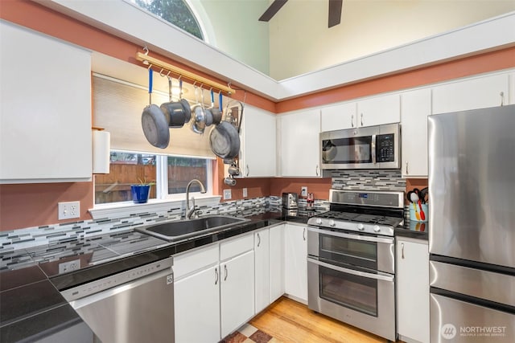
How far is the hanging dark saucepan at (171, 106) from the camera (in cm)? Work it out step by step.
Endpoints: (167, 77), (181, 127)
Real size ≈ 35.7 cm
Apparent size = sqrt((181 - 167)^2 + (127 - 77)^2) = 52 px
Focal length ≈ 240 px
Depth = focal length * real size / apparent size = 240 * 35.7 / 52 = 164.8 cm
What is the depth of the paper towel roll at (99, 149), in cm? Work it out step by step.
Endpoints: (101, 130), (101, 173)
Real size ≈ 28.2 cm
Apparent size = 173 - 130 = 43 px
Depth = focal length * real size / apparent size = 240 * 28.2 / 43 = 157.4 cm
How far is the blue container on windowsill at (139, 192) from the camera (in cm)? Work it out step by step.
Endpoints: (131, 192), (149, 192)
Real size ≈ 15.7 cm
Apparent size = 149 - 131 = 18 px
Depth = focal length * real size / apparent size = 240 * 15.7 / 18 = 209.3 cm
